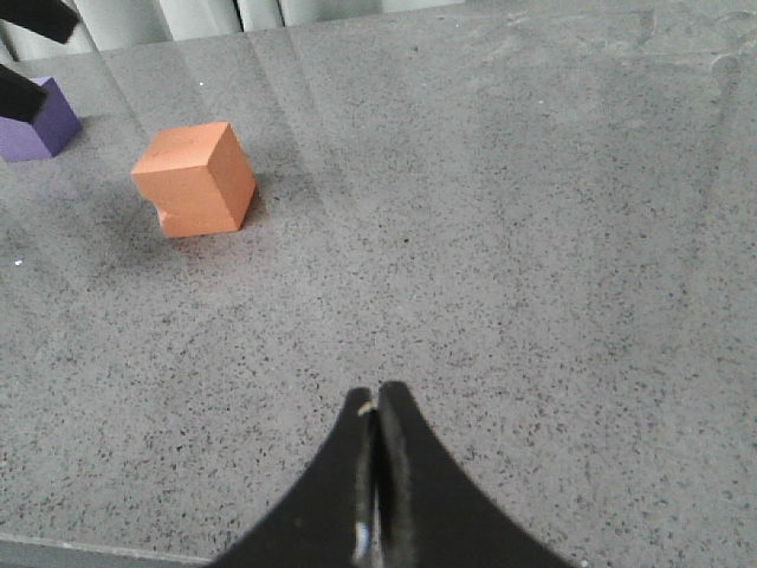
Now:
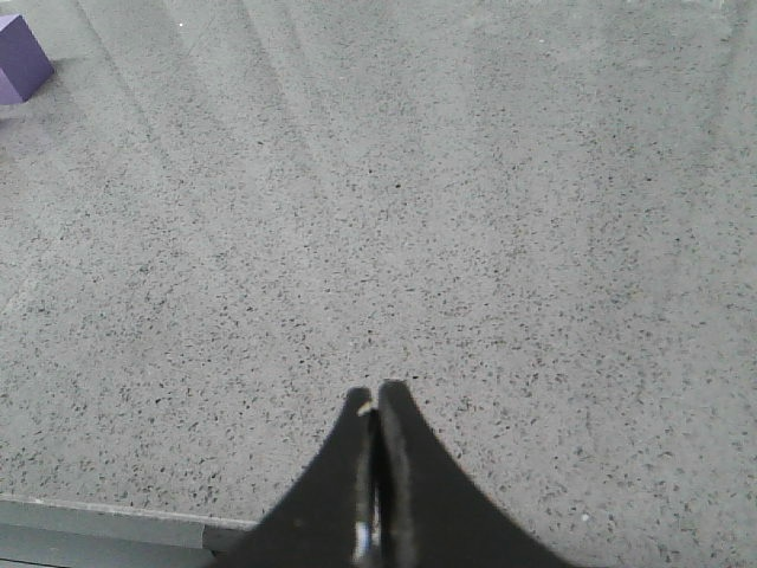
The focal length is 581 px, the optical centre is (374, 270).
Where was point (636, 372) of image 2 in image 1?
[633, 422]
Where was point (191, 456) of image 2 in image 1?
[210, 502]
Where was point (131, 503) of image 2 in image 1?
[154, 547]
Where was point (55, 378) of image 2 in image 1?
[81, 425]
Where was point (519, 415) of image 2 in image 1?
[522, 464]
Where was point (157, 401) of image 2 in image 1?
[179, 448]
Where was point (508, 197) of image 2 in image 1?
[510, 252]
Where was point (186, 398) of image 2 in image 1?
[206, 445]
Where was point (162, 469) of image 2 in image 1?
[184, 514]
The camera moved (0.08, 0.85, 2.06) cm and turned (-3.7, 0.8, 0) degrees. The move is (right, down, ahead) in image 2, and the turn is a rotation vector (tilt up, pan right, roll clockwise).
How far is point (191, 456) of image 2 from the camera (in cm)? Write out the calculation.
Same point in image 1: (210, 502)
Lens distortion: small
Corrected for the turn = (210, 502) rotated by (3.7, -0.8, 0) degrees = (205, 460)
Shift in x = 205 - 191 = 14 px
Pixels from centre = 205 - 374 = -169 px
Depth = (focal length * move right - pixels from centre * move ahead) / shift = (581 * 0.08 - (-169) * 2.06) / 14 = (46.48 - (-348.14)) / 14 = 394.62 / 14 = 28.2 cm
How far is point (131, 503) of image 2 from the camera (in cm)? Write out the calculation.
Same point in image 1: (154, 547)
Lens distortion: small
Corrected for the turn = (154, 547) rotated by (3.7, -0.8, 0) degrees = (151, 504)
Shift in x = 151 - 131 = 20 px
Pixels from centre = 151 - 374 = -223 px
Depth = (focal length * move right - pixels from centre * move ahead) / shift = (581 * 0.08 - (-223) * 2.06) / 20 = (46.48 - (-459.38)) / 20 = 505.86 / 20 = 25.3 cm
